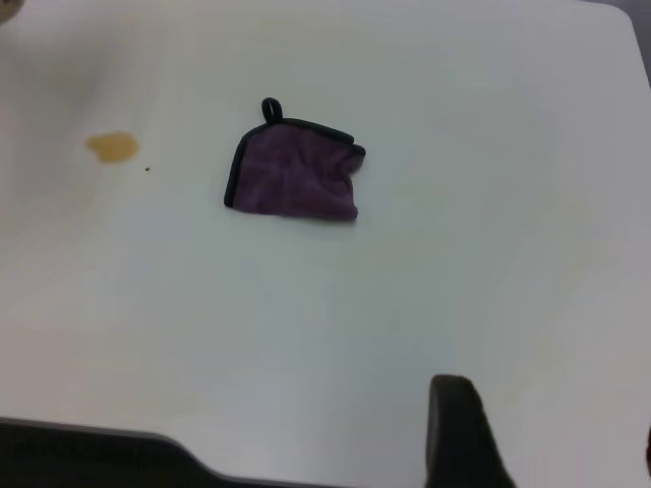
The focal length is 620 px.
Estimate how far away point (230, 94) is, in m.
0.63
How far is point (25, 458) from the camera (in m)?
0.45
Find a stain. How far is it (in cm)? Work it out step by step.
Position in the image: (116, 146)
Edge pixels: (94, 152), (137, 143)
Size in pixels = √((137 − 94)² + (152 − 143)²) = 44 px
Real size ≈ 4.0 cm
Depth = focal length × real size ÷ size in pixels = 620 × 4.0 ÷ 44 = 56.4 cm
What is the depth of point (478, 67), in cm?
67.4
